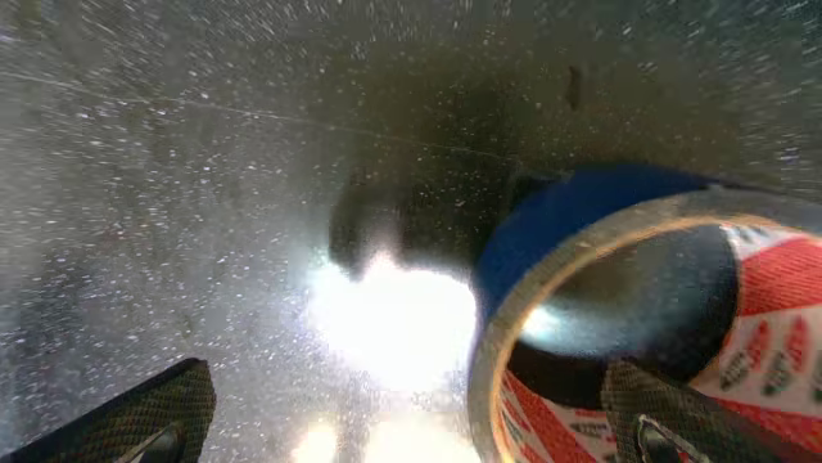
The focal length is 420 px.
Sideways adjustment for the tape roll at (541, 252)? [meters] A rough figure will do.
It comes to 0.03 m to the right.
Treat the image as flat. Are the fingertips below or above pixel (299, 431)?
The fingertips appear above pixel (299, 431) in the image.
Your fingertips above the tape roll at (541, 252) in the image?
No.
